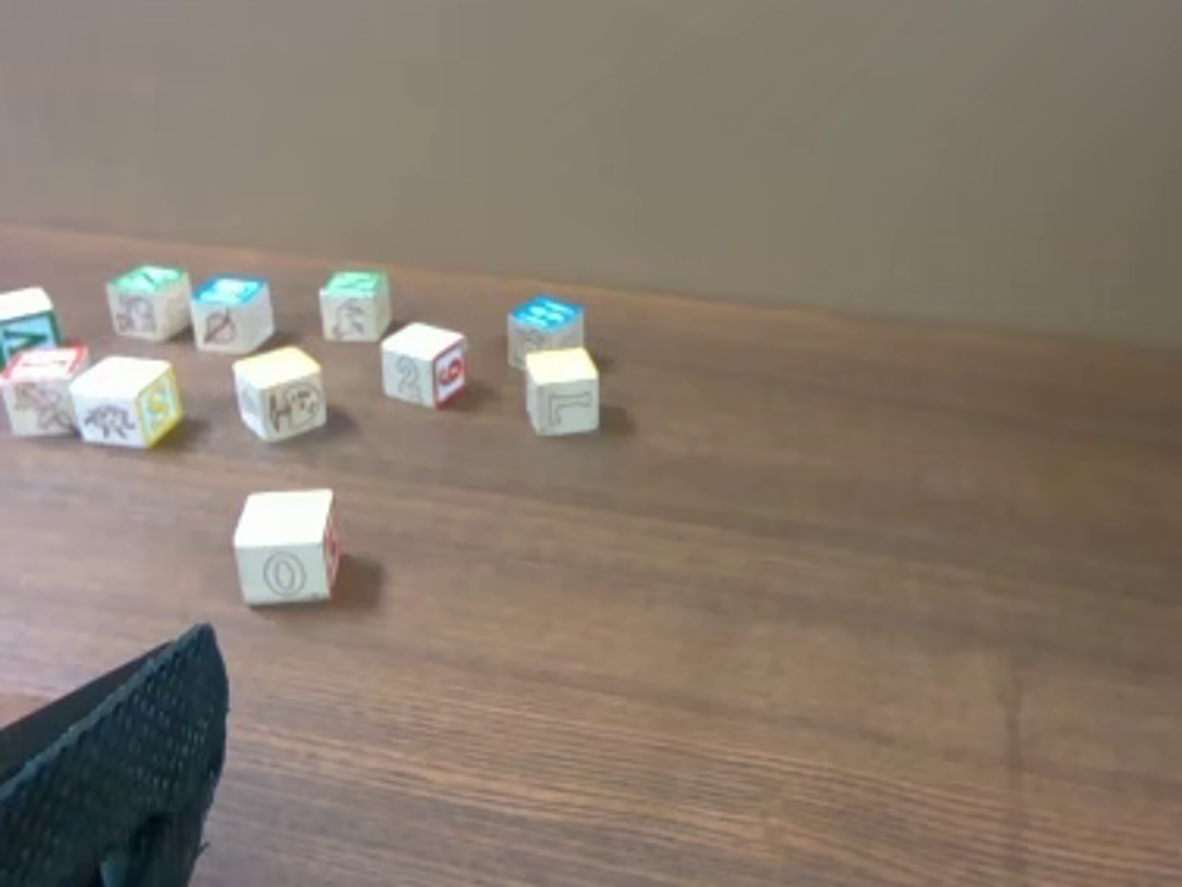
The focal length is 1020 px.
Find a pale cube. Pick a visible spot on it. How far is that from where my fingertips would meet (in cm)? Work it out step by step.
Where the fingertips would meet: at (715, 693), depth ≈ 9.5 cm
Pale cube: at (283, 537), depth ≈ 35.9 cm
Ahead = object depth − fingertip depth = 35.9 − 9.5 = 26.4 cm
Right of the fingertips ≈ -15.3 cm
Down from the fingertips ≈ 4.2 cm
Straight-line distance = √(ahead² + right² + down²) = √(26.4² + (-15.3)² + 4.2²) = 30.8 cm
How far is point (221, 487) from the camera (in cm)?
43.3
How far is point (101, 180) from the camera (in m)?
0.678
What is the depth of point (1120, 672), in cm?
36.2
